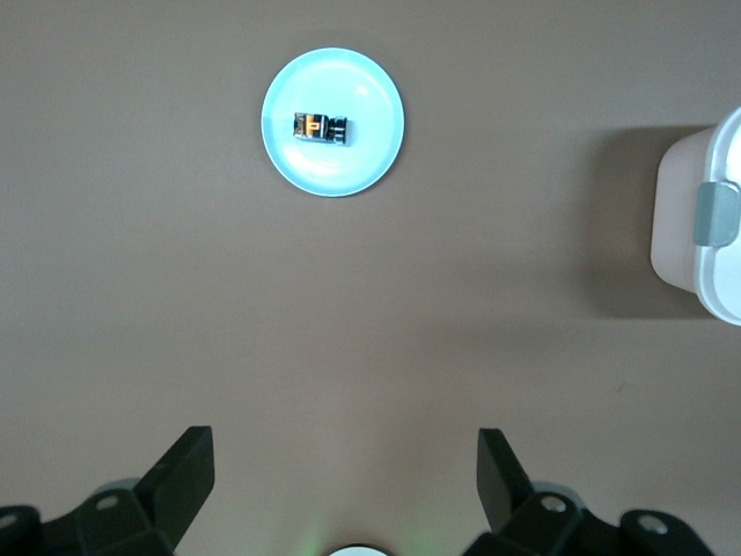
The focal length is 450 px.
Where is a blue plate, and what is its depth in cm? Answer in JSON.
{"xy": [330, 81], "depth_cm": 57.7}
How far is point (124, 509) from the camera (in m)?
0.102
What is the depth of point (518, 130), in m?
0.587
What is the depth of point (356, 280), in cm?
62.8
